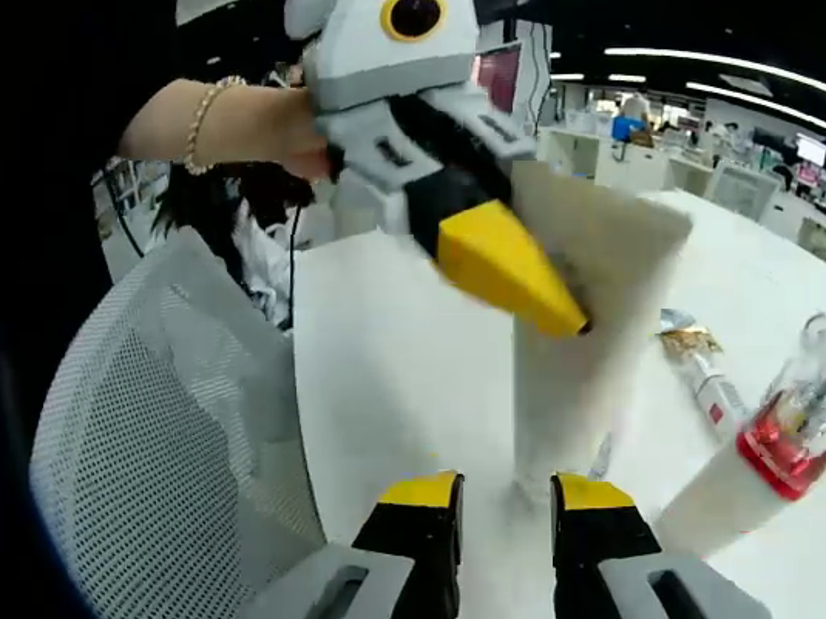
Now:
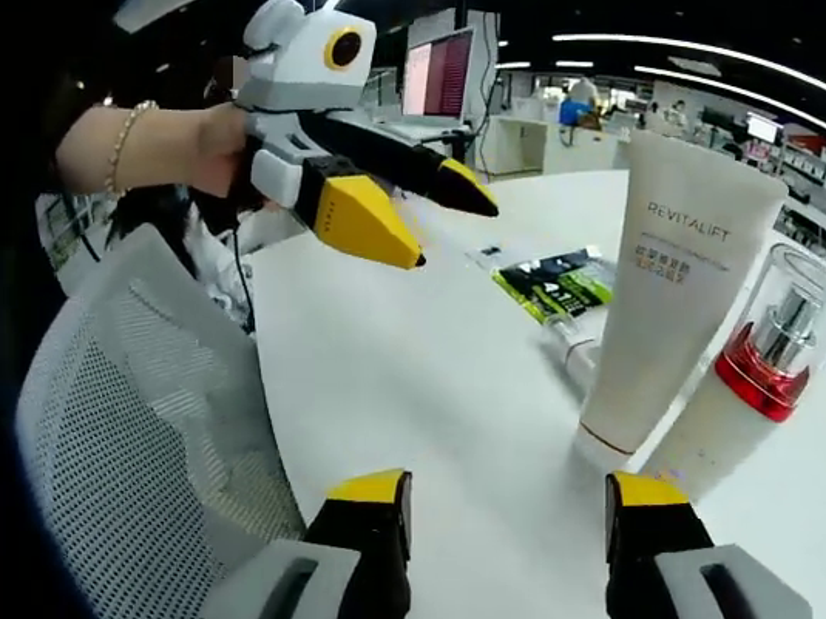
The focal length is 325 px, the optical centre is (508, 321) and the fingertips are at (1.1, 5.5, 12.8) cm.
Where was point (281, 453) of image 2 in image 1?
[307, 459]
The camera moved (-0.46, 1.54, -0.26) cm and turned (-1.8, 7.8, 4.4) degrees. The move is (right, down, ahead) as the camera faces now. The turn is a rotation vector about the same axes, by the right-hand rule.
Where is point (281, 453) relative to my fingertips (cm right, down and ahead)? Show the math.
Same point in image 1: (307, 459)
Lens distortion: too large to triangulate
Depth ≈ 17.8 cm
Right of the camera ≈ -16.4 cm
Down from the camera ≈ 9.5 cm
From the fingertips = (right, down, depth) − fingertips = (-16.4, 9.5, 17.8) − (1.1, 5.5, 12.8) = (-17.5, 4.0, 5.0) cm
Between the fingers? no
